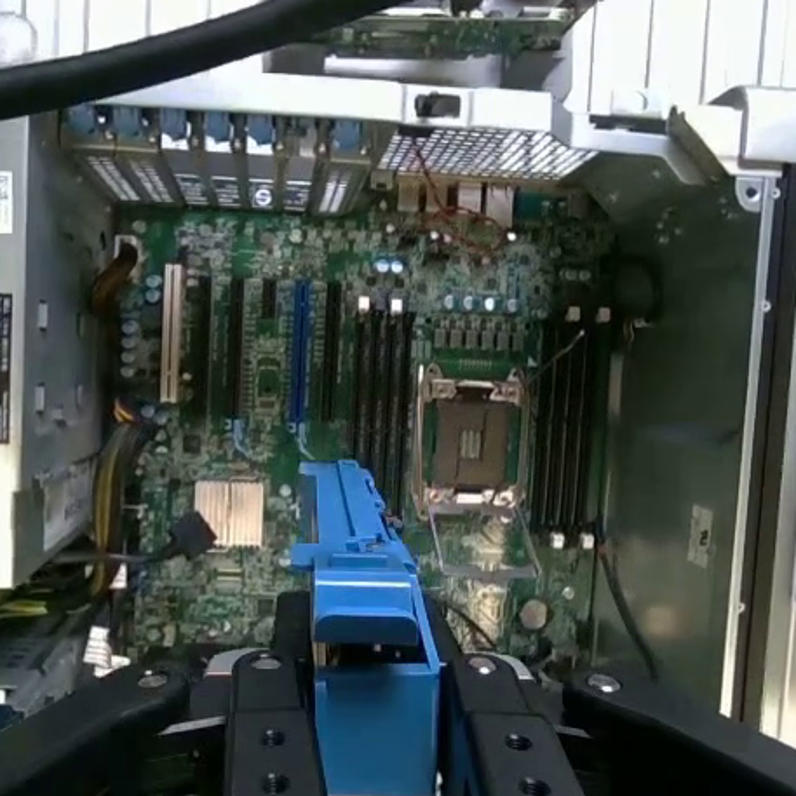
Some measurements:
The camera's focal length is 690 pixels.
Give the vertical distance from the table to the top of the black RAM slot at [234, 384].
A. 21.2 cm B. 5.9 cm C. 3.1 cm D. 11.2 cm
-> C
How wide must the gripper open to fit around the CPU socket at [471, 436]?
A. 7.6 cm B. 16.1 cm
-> A
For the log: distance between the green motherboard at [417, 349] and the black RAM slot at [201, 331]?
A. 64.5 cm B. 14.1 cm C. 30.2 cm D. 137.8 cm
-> B
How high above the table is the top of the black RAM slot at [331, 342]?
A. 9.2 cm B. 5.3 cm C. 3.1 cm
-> C
